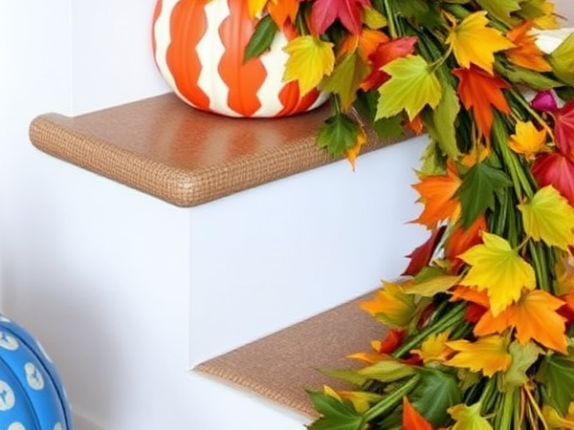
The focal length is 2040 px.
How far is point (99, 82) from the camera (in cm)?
205.9
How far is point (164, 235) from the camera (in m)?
1.914
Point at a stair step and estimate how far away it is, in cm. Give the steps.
Location: (185, 148)
Opposite edges: (31, 139), (398, 139)
Apparent span = 398 − 31 = 367 px
Actual span ≈ 34.9 cm
Distance = focal length × actual span / apparent span = 2040 × 34.9 / 367 = 194.0 cm
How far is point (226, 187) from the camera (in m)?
1.875
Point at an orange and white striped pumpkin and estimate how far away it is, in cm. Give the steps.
Location: (220, 55)
Opposite edges: (157, 1), (298, 114)
Apparent span = √((298 − 157)² + (114 − 1)²) = 181 px
Actual span ≈ 17.6 cm
Distance = focal length × actual span / apparent span = 2040 × 17.6 / 181 = 198.4 cm
